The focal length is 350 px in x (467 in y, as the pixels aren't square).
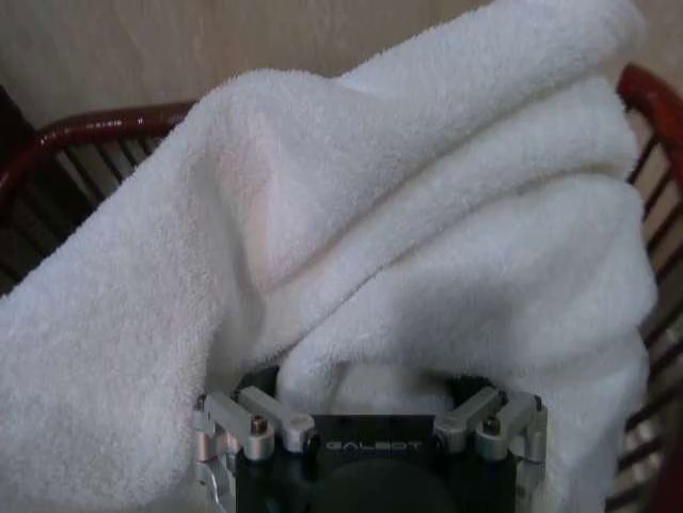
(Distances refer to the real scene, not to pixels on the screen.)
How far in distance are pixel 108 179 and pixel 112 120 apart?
4.7 cm

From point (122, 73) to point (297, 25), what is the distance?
0.141m

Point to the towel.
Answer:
(427, 213)

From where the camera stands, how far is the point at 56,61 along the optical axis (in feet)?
0.838

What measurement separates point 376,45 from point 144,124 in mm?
158

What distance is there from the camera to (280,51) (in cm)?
23.9

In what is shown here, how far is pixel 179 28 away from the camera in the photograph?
23.7 cm

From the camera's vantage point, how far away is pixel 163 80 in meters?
0.260

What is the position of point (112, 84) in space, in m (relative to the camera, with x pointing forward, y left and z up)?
(0.265, 0.181, 0.104)

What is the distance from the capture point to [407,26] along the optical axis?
0.704ft

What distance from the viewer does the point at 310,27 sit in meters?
0.228

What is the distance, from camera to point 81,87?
26.7 cm

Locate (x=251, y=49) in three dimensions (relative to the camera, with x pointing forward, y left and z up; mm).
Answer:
(239, 65, 112)

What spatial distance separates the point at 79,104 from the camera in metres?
0.275

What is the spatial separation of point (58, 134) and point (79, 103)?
0.057m
